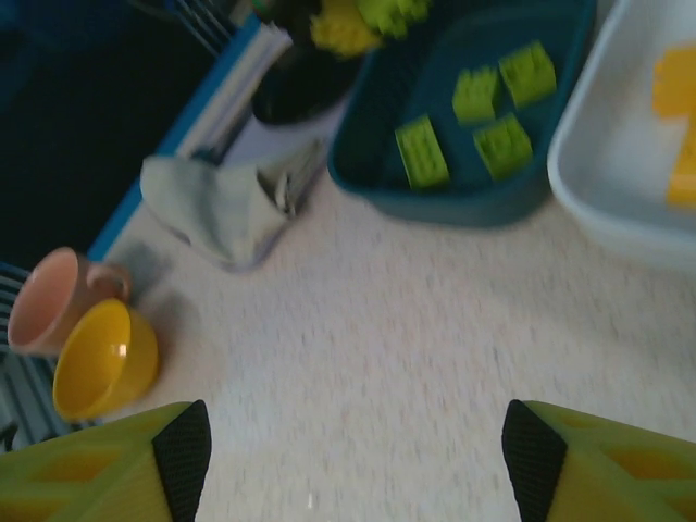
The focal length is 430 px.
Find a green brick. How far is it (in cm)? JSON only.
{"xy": [504, 146], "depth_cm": 30.7}
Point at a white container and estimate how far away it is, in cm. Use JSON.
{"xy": [612, 152], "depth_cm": 28.1}
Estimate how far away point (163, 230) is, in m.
0.535
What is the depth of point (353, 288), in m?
0.350
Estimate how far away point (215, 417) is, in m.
0.368
